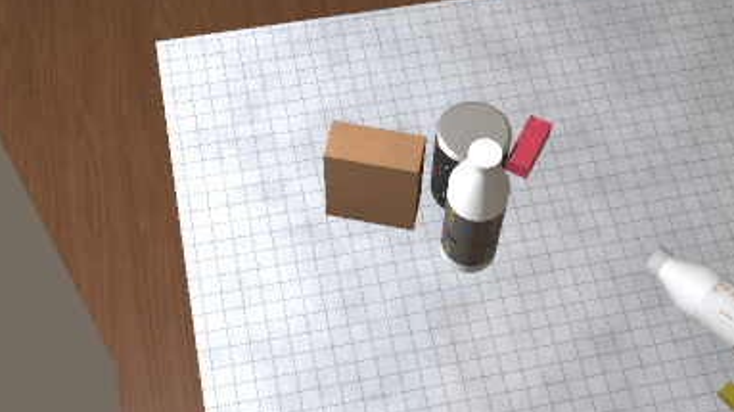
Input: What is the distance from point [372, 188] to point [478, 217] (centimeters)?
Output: 12.1
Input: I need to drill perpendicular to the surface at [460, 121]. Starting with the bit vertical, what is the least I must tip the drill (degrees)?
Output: 0
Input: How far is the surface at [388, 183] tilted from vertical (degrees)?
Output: 0
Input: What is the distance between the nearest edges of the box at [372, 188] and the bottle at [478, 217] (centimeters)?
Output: 3.0
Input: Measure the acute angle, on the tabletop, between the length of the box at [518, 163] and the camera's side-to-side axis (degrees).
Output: 63
